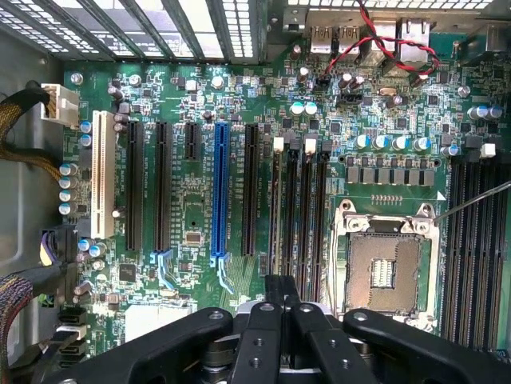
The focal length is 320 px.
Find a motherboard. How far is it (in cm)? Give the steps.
Position in the image: (217, 178)
Edges: (61, 198), (477, 190)
Span in pixels = √((477 − 61)² + (198 − 190)²) = 416 px
Actual span ≈ 28.8 cm
Depth = focal length × actual span ÷ span in pixels = 320 × 28.8 ÷ 416 = 22.2 cm
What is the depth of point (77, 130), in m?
0.222
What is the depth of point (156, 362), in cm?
8.2
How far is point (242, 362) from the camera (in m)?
0.076
